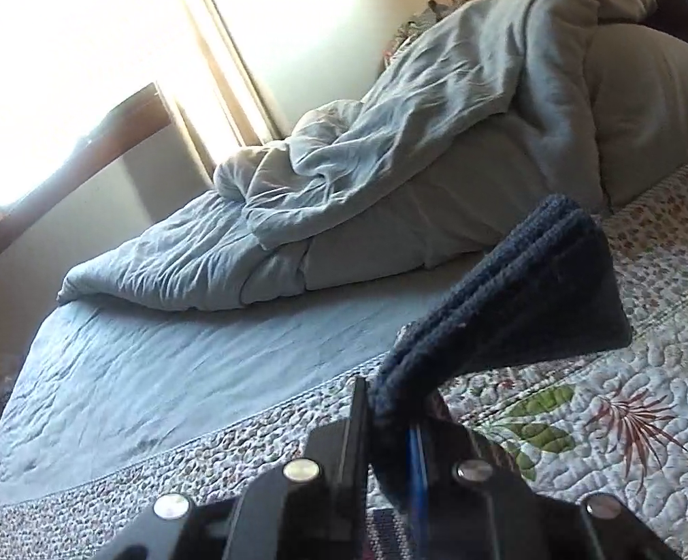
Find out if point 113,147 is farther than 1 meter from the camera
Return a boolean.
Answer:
true
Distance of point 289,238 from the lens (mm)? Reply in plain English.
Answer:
Along the camera's viewing axis, point 289,238 is 680 millimeters out.
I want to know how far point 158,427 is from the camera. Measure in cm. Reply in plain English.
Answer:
Point 158,427 lies at roughly 63.2 centimeters from the camera.
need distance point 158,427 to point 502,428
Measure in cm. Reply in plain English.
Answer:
The Euclidean distance from point 158,427 to point 502,428 measures 55.7 centimeters.
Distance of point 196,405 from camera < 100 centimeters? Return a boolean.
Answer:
true
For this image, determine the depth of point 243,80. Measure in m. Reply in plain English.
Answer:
The camera is separated from point 243,80 by 1.444 meters.
